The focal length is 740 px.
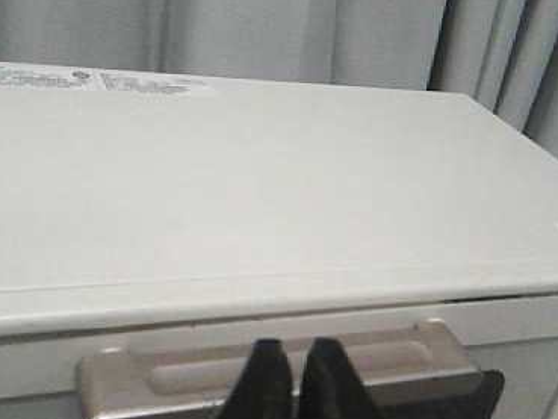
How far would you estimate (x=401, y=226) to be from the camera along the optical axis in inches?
11.87

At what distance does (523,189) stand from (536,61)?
318mm

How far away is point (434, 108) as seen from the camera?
1.454 ft

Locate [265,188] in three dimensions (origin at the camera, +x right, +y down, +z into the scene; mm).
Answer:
(-6, -9, 308)

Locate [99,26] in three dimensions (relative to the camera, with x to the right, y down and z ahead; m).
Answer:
(-0.117, -0.119, 0.485)

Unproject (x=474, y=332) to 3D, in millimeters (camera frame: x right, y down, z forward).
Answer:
(75, 47, 288)

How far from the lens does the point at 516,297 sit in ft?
0.946

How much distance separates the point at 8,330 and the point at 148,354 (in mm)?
42

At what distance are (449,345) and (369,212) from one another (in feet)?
0.221

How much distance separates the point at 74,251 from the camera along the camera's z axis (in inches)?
9.55

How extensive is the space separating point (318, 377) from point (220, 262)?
0.515ft

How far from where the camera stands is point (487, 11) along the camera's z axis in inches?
22.83

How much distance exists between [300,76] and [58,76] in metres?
0.204

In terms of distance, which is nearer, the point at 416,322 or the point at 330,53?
the point at 416,322

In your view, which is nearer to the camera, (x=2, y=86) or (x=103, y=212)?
(x=103, y=212)

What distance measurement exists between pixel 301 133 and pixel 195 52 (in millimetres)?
176

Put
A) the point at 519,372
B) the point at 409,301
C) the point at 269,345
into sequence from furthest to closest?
the point at 519,372, the point at 409,301, the point at 269,345

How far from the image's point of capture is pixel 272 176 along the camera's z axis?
32.0 centimetres

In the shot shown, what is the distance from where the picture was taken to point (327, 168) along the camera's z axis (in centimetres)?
33.7

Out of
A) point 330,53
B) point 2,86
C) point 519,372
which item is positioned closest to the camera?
point 519,372

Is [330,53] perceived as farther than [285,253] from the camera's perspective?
Yes

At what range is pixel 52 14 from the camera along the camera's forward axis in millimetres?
466

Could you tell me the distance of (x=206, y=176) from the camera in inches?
12.09
